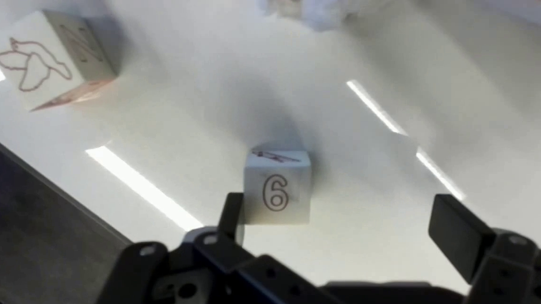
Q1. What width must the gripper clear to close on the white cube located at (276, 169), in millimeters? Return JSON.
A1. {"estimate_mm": 30}

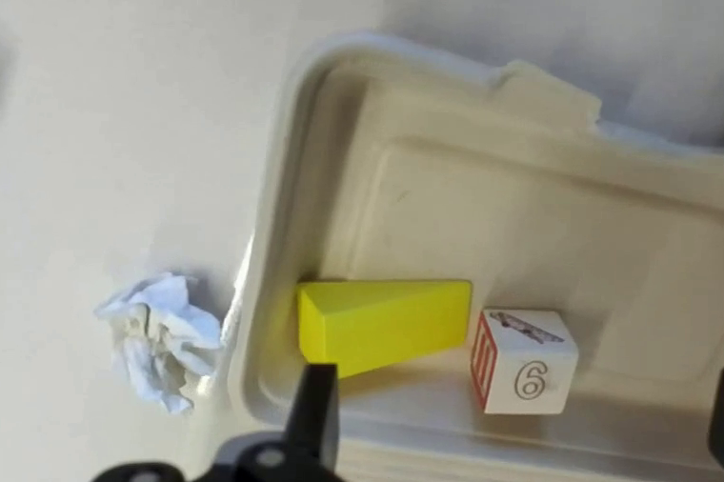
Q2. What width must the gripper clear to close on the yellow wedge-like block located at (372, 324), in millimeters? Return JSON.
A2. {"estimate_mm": 32}

